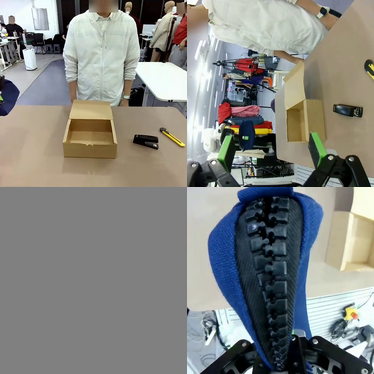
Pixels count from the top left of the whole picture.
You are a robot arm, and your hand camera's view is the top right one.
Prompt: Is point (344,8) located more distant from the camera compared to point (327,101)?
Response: Yes

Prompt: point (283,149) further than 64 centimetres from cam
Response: Yes

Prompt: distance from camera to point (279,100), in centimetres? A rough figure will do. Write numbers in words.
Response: One hundred twenty centimetres

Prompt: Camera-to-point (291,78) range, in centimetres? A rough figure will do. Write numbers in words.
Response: Seventy-eight centimetres

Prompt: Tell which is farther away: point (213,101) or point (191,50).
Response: Point (213,101)

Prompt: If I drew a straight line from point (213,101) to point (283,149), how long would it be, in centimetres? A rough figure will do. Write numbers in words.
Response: Five hundred ten centimetres

